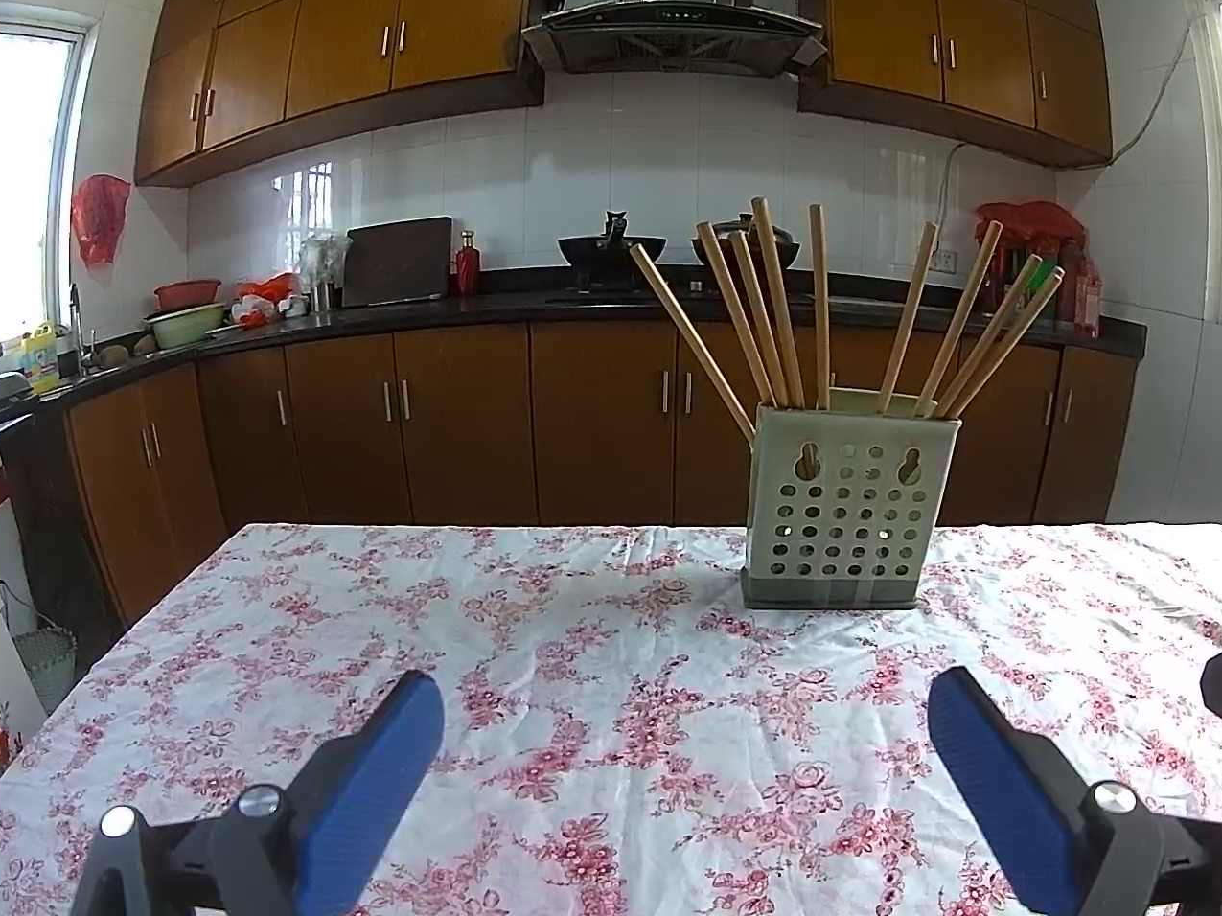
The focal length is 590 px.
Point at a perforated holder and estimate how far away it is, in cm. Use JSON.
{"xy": [847, 483], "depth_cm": 36.9}
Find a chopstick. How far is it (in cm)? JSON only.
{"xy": [928, 392], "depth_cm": 34.7}
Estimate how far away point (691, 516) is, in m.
1.653
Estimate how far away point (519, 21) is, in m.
1.222
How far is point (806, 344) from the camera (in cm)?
148.0
